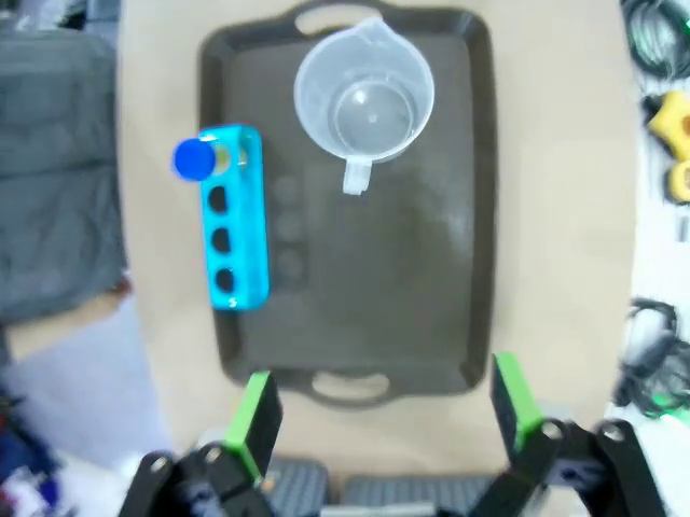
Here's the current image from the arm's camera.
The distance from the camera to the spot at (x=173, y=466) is 9.0 cm.
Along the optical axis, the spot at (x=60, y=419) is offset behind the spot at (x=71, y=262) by 135.1 cm.
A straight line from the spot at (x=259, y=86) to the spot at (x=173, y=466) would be 36.4 cm long.
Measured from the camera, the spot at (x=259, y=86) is 36.3 cm away.
